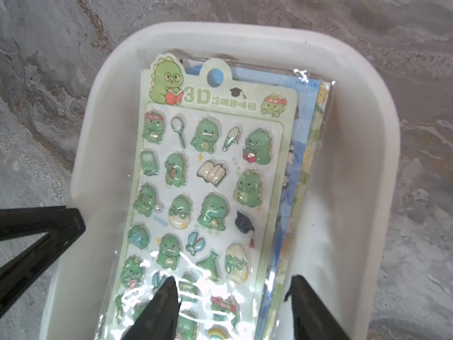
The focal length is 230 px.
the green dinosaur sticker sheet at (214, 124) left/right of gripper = left
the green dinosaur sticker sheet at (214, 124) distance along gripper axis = 5.9 cm
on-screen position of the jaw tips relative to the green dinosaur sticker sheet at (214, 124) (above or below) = below
